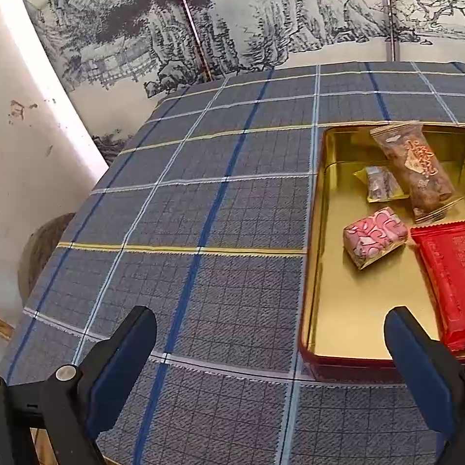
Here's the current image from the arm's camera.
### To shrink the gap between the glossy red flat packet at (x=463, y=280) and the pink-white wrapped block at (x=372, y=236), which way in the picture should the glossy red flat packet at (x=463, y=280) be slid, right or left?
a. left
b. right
a

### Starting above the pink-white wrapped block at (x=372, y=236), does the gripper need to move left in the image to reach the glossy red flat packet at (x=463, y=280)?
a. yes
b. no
b

